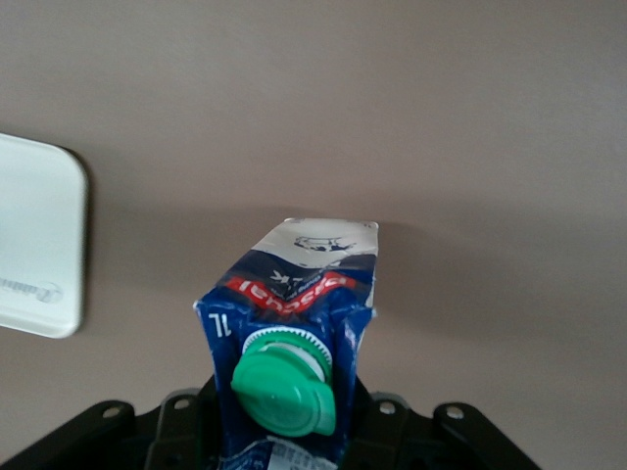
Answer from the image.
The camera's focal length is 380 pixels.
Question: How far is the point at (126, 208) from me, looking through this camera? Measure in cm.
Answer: 39.0 centimeters

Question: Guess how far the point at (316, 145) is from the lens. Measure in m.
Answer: 0.356 meters

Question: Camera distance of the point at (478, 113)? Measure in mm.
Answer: 336 millimeters

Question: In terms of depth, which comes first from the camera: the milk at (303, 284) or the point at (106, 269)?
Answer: The milk at (303, 284)

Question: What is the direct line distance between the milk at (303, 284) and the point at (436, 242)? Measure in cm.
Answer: 26.5 centimeters

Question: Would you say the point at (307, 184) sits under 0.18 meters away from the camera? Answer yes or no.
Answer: No

